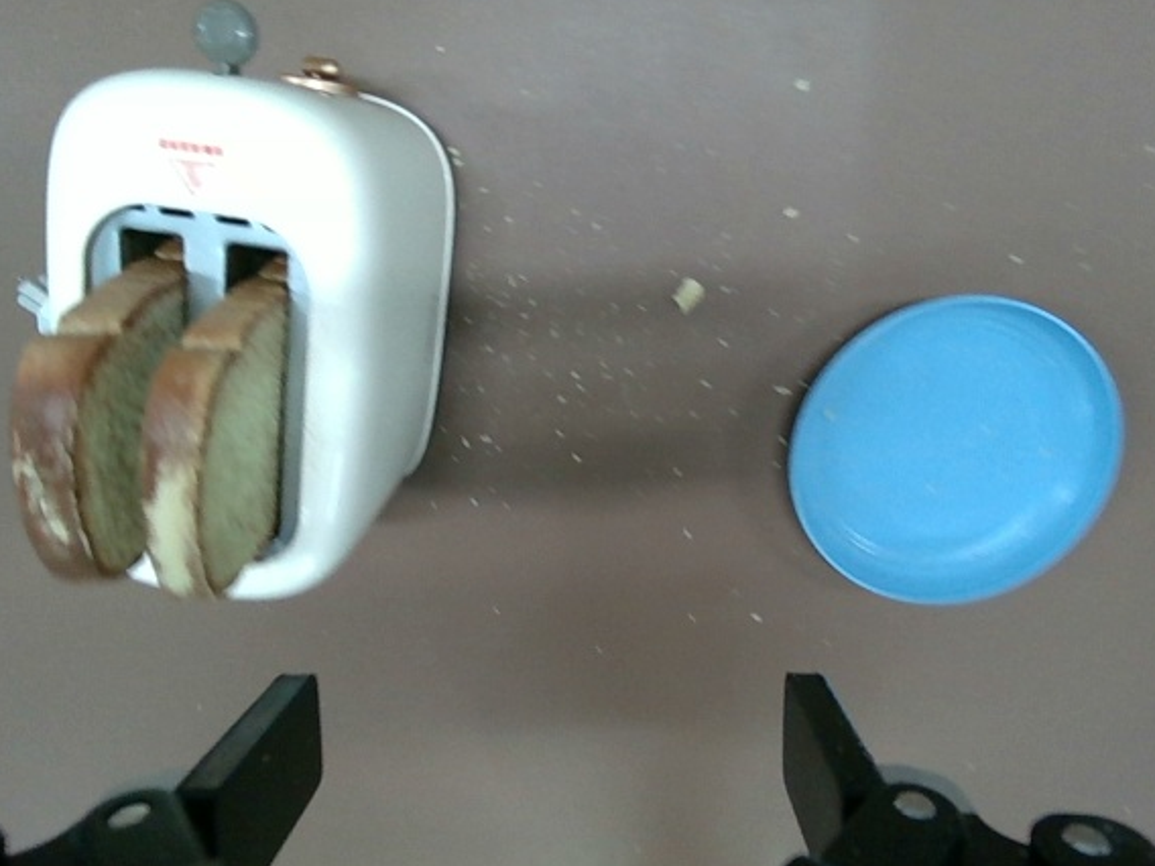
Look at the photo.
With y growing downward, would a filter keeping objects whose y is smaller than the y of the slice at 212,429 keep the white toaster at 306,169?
yes
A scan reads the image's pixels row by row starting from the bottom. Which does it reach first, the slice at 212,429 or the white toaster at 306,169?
the slice
